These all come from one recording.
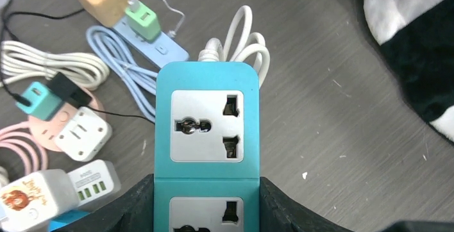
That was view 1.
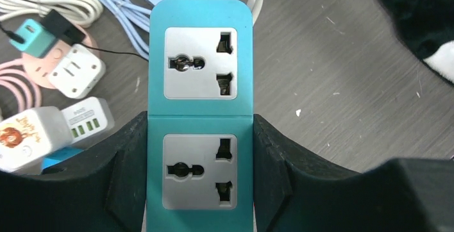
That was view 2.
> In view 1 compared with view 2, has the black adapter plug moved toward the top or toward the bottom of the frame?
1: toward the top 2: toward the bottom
2
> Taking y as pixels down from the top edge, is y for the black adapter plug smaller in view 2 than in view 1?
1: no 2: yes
2
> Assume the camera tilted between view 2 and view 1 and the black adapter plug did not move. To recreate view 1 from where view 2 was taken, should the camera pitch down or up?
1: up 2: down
1
